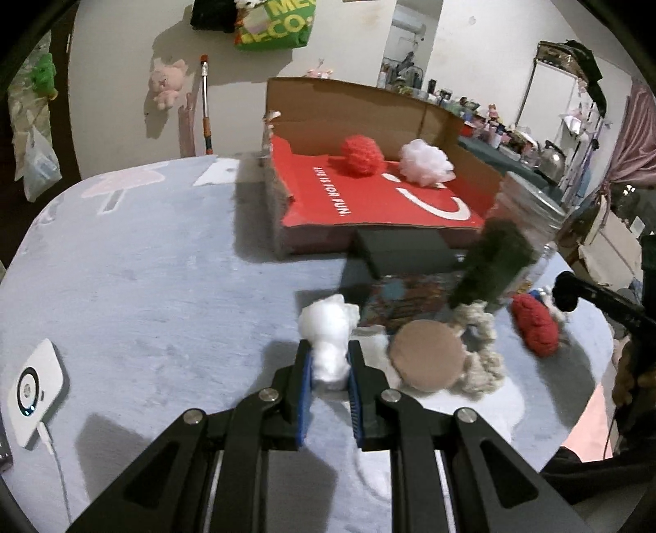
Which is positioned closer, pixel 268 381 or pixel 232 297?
pixel 268 381

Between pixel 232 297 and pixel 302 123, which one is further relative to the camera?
pixel 302 123

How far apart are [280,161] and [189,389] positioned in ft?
0.881

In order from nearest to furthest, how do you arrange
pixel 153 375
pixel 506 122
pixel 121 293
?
pixel 153 375, pixel 121 293, pixel 506 122

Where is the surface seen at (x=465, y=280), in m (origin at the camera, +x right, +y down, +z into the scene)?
(0.114, -0.004, 0.187)

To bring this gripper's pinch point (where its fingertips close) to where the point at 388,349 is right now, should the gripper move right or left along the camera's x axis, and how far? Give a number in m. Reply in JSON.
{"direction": "right", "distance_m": 0.040}

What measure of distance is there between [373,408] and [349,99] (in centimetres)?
42.0

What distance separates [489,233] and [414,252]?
7.4 centimetres

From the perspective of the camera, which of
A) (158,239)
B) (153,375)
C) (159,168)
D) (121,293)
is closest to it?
(153,375)

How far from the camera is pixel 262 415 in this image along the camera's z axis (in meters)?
0.069

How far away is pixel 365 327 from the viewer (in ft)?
0.522

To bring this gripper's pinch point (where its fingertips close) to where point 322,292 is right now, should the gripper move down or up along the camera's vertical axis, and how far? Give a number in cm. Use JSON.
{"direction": "up", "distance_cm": 2.8}

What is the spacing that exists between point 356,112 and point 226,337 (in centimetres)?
38.8

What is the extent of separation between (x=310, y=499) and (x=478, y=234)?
21.5 cm

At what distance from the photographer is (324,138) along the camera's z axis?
14.50 inches

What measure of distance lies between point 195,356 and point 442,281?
0.161 m

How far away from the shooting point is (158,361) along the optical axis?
0.130 meters

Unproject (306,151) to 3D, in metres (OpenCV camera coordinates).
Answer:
(-0.038, -0.223, 0.379)

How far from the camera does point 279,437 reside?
0.065m

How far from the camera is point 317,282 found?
197 mm

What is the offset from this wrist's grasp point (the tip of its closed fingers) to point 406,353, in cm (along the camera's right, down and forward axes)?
(5.1, 1.0, 2.3)

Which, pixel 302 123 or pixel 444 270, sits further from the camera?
pixel 302 123

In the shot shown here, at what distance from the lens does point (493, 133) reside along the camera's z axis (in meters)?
1.035

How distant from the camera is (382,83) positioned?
3.405ft

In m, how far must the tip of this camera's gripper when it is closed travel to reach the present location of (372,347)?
0.042

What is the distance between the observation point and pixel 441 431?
0.213ft

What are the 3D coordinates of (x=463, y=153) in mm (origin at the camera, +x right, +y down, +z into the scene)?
(252, -245, 374)
